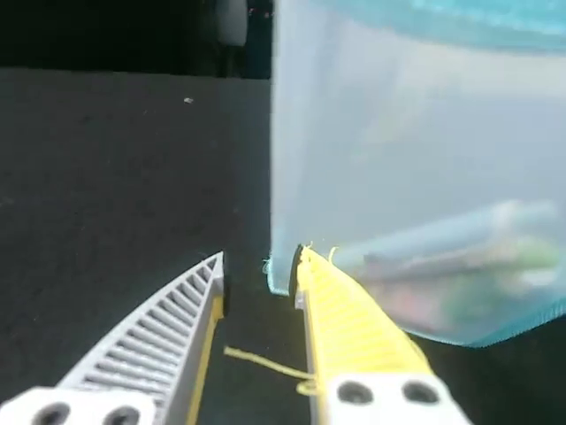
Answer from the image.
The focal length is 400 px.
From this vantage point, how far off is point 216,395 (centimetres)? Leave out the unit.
22.5
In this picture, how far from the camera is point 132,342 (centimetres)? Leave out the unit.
8.7
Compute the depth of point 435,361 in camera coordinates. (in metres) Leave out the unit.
0.241
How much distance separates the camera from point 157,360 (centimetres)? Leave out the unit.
8.8
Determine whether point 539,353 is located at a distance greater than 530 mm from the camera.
No.
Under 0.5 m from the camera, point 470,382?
Yes.
